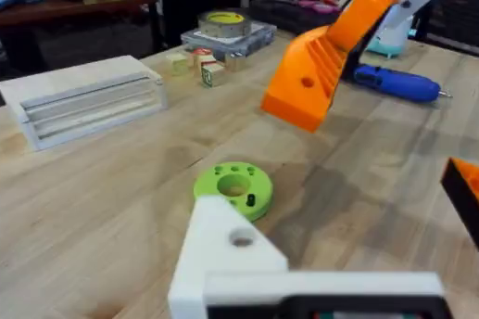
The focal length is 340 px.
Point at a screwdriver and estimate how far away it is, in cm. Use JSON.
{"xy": [408, 86], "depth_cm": 60.6}
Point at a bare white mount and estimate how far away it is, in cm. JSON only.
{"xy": [69, 102], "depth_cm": 45.3}
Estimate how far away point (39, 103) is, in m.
0.433
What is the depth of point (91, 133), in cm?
46.7
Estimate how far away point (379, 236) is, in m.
0.364
